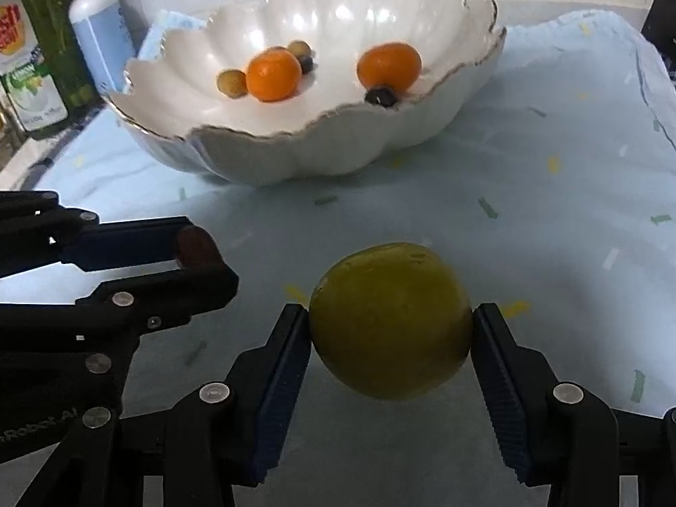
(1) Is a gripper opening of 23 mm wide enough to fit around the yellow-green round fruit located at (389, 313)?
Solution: no
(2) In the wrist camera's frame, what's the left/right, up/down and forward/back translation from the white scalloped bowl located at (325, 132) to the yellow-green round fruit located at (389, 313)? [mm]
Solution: 29 to the right / 58 down / 82 back
